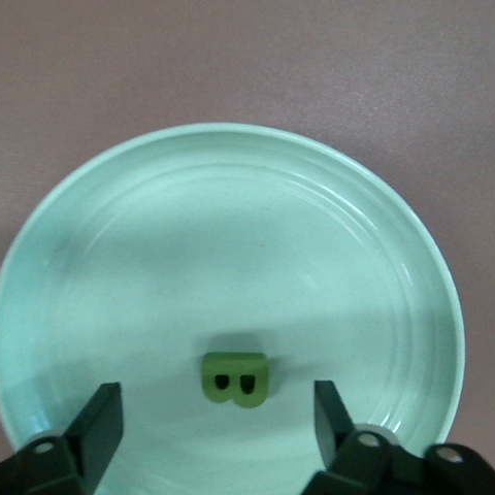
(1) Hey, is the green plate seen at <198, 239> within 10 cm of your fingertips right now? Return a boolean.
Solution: True
